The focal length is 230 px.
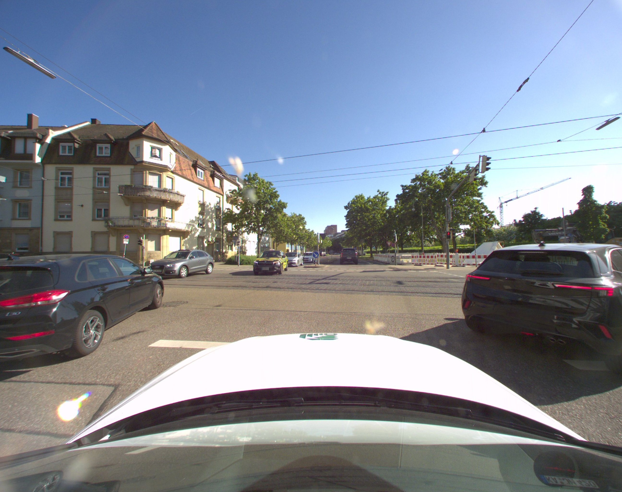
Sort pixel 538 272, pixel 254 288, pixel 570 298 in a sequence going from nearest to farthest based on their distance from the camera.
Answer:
pixel 570 298
pixel 538 272
pixel 254 288

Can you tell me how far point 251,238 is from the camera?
50329 mm

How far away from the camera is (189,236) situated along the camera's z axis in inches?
1215

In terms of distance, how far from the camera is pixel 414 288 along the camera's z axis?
8416mm

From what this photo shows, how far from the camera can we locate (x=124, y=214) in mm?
25187

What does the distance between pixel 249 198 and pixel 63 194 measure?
19268 millimetres

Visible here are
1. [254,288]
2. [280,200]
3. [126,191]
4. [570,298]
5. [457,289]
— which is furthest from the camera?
[280,200]

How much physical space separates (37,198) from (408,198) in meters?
43.5

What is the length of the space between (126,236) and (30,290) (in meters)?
26.5

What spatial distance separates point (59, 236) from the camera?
81.6 ft

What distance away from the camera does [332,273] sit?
14.2m

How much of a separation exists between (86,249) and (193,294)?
2643cm

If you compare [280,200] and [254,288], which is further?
[280,200]

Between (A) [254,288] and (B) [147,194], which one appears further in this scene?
(B) [147,194]

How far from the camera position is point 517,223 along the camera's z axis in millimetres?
33920

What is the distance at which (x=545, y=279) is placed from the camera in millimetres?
2873

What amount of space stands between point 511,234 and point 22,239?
288 feet

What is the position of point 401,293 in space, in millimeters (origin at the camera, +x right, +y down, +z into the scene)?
(2717, 1528, 7350)

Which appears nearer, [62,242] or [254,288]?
[254,288]

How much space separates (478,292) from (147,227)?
96.8 feet

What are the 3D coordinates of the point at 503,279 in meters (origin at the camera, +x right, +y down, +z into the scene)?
(2.59, 0.48, 3.21)

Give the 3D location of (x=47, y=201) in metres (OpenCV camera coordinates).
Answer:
(-28.43, -4.46, 24.69)

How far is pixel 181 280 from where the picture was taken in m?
11.8
